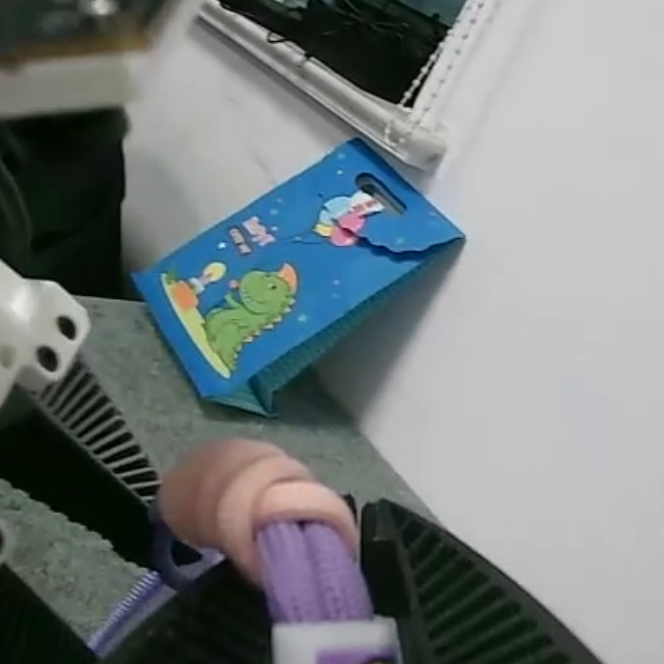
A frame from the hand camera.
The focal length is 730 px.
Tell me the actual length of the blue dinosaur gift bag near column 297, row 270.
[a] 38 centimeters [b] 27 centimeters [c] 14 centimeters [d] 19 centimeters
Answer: b
